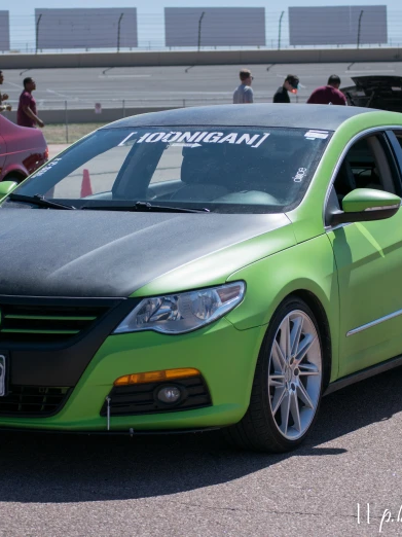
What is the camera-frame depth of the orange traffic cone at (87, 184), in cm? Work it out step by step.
Opposite edges: (86, 168), (86, 197)
Real span across the line of sight ~ 14.9 cm
Apparent span = 197 - 168 = 29 px
Focal length ~ 1210 px
Distance = focal length * real span / apparent span = 1210 * 14.9 / 29 = 621.7 cm
